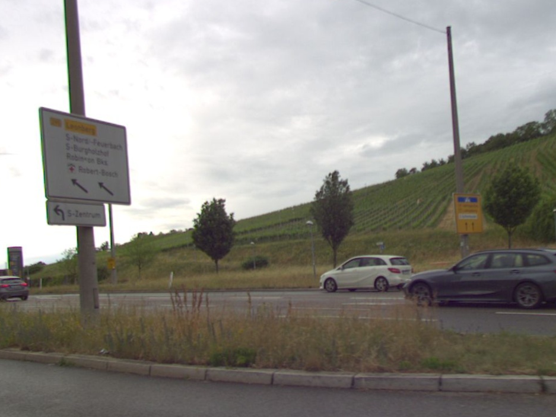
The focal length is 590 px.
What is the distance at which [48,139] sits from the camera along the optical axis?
40.0ft

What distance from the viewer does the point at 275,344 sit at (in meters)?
7.99

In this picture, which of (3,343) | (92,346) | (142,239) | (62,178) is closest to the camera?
(92,346)

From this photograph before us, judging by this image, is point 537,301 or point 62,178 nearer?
point 62,178

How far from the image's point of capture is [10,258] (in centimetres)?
6060

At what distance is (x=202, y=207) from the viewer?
5177 cm

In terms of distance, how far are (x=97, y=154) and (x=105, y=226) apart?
1537 millimetres

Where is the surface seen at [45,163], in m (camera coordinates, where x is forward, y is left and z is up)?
(12.04, 4.63, 0.86)

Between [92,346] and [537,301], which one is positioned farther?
[537,301]

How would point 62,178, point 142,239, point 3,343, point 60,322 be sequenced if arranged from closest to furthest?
1. point 3,343
2. point 62,178
3. point 60,322
4. point 142,239

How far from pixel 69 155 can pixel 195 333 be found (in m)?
5.11

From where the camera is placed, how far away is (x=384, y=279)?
23964 mm

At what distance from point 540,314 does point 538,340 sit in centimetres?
503

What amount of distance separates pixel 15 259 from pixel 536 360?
202ft

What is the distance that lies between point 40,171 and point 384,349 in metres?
7.83

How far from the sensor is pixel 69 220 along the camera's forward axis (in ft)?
40.2

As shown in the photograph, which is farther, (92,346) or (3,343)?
(3,343)

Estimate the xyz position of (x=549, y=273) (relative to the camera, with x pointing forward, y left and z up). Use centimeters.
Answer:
(1347, -627, -146)

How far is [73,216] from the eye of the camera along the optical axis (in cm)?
1235

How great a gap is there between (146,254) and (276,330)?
169ft

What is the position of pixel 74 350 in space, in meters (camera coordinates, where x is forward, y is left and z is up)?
(10.35, 3.58, -2.44)

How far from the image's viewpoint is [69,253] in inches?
2706

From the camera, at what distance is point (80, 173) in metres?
12.7
